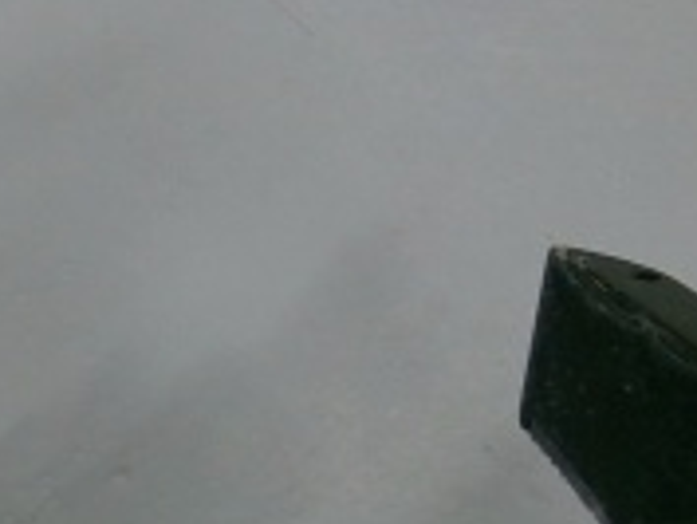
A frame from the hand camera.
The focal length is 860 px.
How much farther the spot at (x=167, y=482) is than the spot at (x=671, y=423) from the camera: 3.8cm.
The camera is separated from the spot at (x=498, y=143) by 16.7cm.
The actual distance between the spot at (x=671, y=423) and the spot at (x=238, y=183) is close to 8.7cm.
The spot at (x=238, y=183) sits 15.3cm from the camera.
The spot at (x=458, y=163) has a depth from the camera of 16.4cm.
The spot at (x=104, y=104) is at a depth of 15.5cm.
